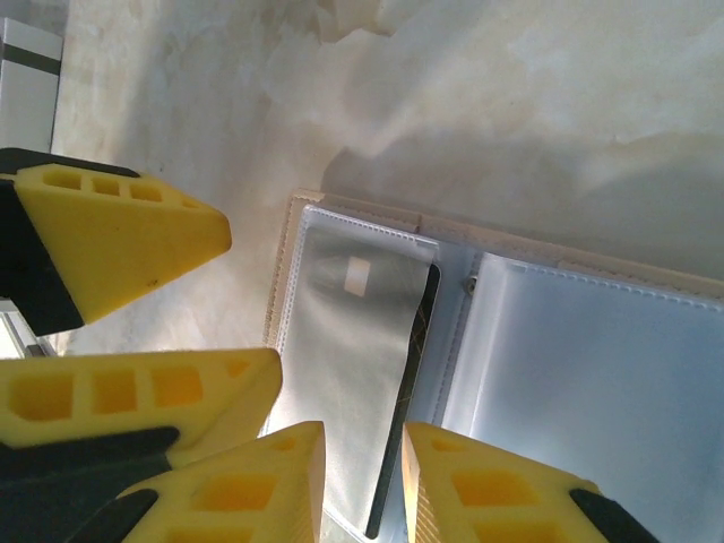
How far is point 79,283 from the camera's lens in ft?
0.490

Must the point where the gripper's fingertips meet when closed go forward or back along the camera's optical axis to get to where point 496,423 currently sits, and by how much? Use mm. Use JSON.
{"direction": "forward", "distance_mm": 25}

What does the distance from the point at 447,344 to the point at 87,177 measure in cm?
12.5

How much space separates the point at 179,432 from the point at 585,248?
9.7cm

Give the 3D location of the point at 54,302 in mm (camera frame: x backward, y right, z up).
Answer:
(-150, -105, -9)

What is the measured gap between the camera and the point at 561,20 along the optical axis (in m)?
0.109

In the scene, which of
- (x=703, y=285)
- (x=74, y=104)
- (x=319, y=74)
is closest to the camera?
(x=703, y=285)

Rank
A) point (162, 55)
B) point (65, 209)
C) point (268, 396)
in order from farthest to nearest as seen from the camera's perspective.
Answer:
point (162, 55)
point (65, 209)
point (268, 396)

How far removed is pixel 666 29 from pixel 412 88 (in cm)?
6.7

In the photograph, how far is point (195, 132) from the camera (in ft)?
0.757

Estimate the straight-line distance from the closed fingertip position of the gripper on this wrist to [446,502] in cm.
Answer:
3.4

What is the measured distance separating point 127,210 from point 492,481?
5.12 inches

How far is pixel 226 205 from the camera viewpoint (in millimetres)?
210

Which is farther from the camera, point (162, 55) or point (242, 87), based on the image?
point (162, 55)

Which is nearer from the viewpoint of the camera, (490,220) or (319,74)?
(490,220)

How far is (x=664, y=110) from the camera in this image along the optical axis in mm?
94

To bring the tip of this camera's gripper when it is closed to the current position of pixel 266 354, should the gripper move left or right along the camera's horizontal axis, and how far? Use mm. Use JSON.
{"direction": "left", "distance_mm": 25}

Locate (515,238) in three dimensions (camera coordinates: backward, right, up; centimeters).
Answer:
(-11.6, 4.0, 1.0)

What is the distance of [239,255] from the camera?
0.203 meters

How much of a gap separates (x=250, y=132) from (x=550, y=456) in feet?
0.556

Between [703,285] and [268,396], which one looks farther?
[268,396]

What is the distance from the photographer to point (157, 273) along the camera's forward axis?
6.26 inches

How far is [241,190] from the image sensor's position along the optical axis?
202mm

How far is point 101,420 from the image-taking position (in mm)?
81

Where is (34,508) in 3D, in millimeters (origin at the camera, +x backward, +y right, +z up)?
(-72, -53, -38)

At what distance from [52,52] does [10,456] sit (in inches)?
17.60

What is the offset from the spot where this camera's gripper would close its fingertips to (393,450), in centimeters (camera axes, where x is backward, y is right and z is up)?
(-4.5, 0.9, -1.9)
